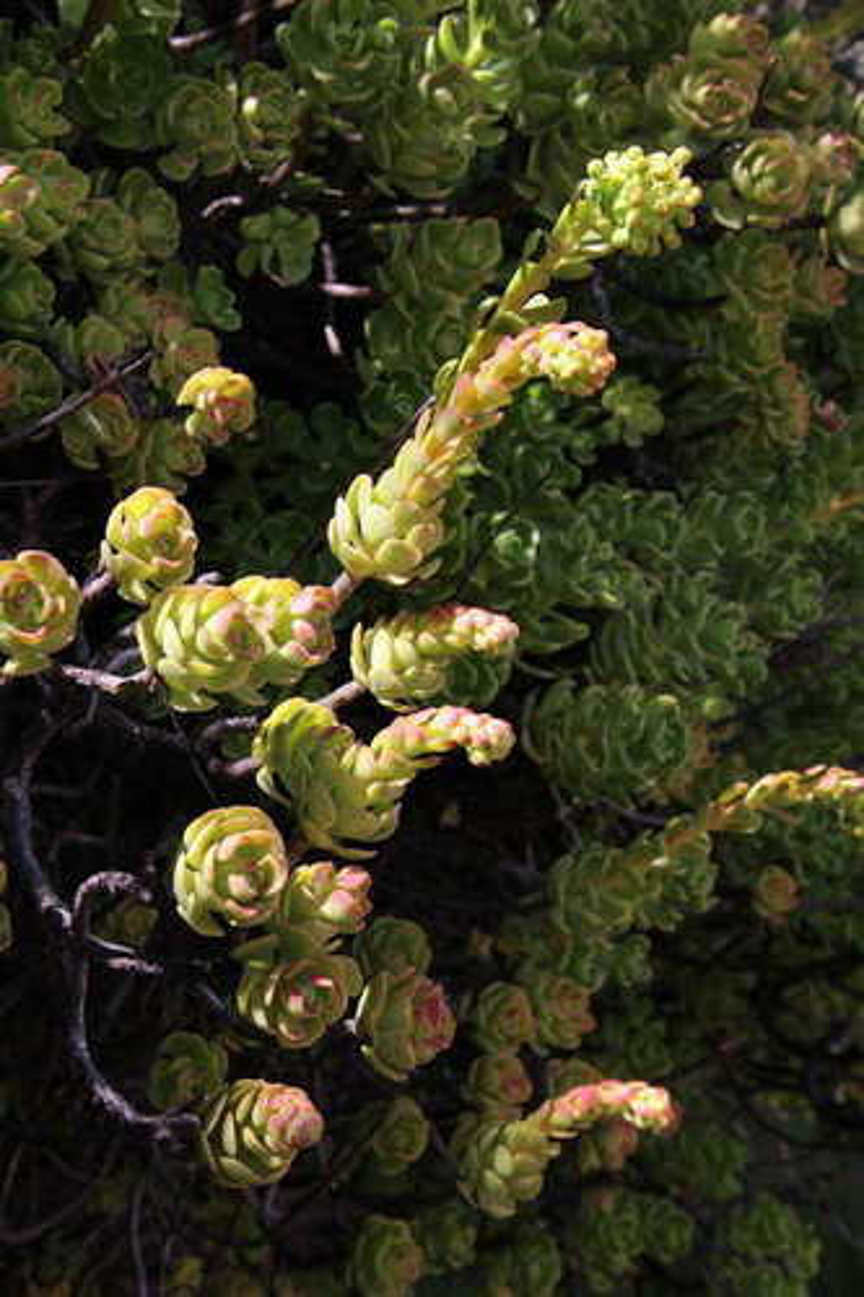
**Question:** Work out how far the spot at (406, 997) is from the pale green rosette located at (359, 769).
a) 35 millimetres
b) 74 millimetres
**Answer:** b)

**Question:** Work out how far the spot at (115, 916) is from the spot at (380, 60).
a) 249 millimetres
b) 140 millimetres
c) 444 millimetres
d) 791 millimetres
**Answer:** a)

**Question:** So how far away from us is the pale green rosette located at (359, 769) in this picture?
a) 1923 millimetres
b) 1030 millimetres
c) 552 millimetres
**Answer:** c)

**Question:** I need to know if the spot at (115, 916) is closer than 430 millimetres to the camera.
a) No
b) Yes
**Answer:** a)

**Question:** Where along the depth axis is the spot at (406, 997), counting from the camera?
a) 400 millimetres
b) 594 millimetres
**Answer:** b)

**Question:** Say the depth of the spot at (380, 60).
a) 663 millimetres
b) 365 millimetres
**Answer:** a)

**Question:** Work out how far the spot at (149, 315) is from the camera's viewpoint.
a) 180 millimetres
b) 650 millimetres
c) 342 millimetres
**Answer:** b)

